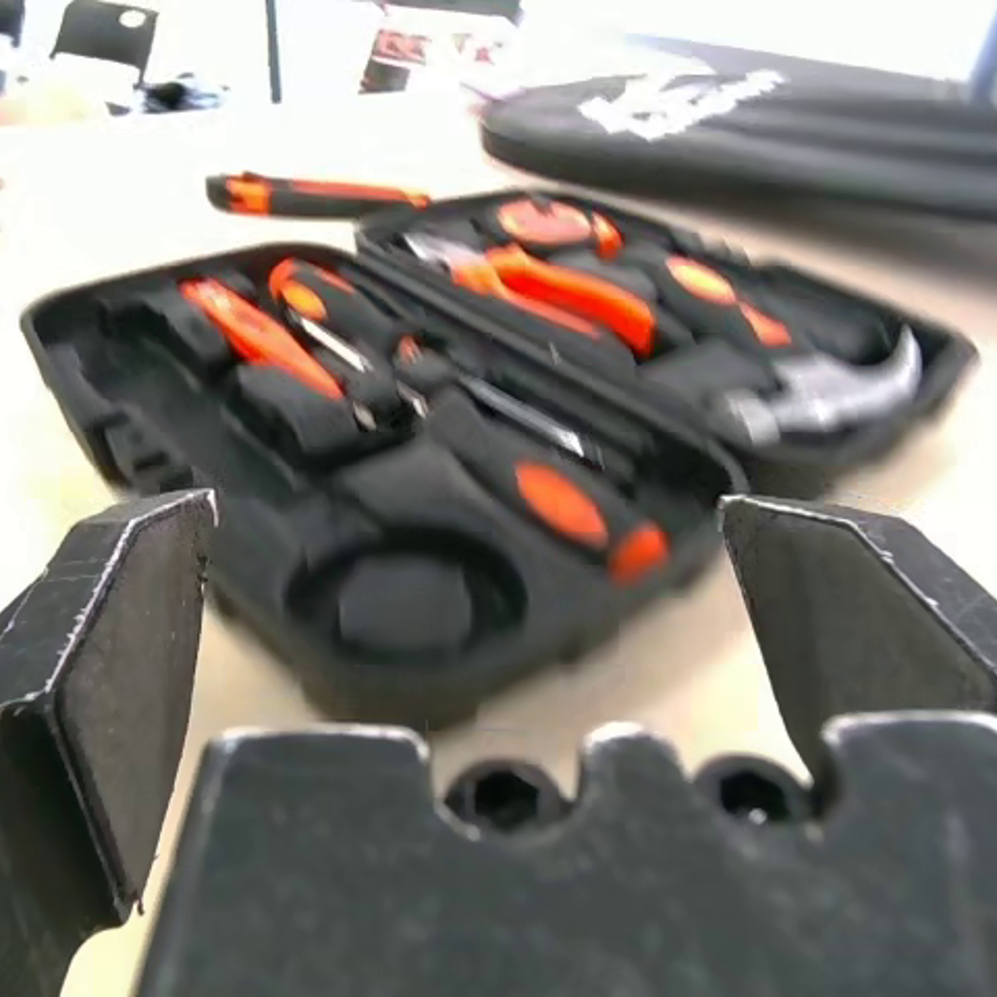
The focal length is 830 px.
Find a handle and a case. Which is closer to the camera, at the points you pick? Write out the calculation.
Handle: pixel (233, 192), depth ≈ 48.2 cm
Case: pixel (414, 545), depth ≈ 21.5 cm
Compare the depths: 21.5 < 48.2
Closer: case
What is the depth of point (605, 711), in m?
0.19
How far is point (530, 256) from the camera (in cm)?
38.8
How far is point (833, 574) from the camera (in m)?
0.08
